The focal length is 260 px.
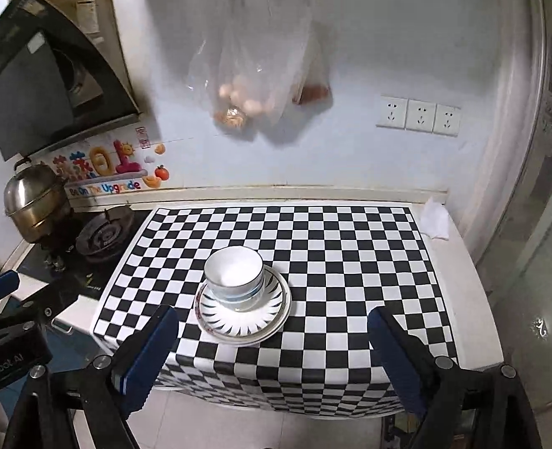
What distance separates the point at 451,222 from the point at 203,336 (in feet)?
2.56

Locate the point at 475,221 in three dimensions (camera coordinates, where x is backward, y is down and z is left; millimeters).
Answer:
(-619, -20, -609)

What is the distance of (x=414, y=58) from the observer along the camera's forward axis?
49.9cm

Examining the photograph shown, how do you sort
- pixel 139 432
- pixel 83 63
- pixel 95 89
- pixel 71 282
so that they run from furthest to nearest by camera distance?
pixel 139 432 > pixel 71 282 > pixel 95 89 > pixel 83 63

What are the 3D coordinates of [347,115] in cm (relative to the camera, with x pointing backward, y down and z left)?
(-64.8, -30.1, -19.5)

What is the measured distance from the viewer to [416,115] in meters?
0.60

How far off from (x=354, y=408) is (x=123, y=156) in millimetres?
1095

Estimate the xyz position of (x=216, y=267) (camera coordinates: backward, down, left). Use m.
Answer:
(-0.482, 0.082, 0.114)

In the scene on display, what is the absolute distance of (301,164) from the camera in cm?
77.3

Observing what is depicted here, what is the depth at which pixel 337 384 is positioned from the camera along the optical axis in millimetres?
408

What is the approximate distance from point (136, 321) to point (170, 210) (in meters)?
0.45

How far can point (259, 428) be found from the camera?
90.2cm

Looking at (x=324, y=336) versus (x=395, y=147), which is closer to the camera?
(x=324, y=336)

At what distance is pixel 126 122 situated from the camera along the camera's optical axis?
0.63 meters

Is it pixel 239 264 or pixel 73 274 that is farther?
pixel 73 274

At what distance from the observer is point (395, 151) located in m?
0.69

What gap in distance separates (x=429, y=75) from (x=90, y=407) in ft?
2.64

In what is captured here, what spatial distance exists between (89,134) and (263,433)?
1.38 m

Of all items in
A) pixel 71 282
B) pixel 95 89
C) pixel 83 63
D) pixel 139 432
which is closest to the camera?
pixel 83 63

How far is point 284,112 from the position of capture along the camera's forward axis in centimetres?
66.9

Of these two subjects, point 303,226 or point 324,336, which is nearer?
point 324,336

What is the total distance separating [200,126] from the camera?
724 millimetres

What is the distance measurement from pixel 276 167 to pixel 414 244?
467mm
